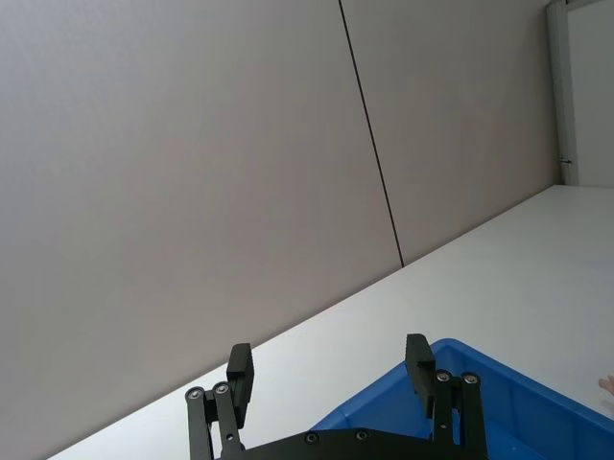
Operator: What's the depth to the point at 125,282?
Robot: 440mm, roughly.
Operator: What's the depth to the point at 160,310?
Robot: 464mm, roughly.
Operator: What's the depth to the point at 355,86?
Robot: 556mm, roughly.
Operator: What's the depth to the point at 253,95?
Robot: 490mm, roughly.
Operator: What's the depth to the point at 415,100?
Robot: 606mm, roughly.
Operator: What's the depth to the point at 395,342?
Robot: 460mm, roughly.
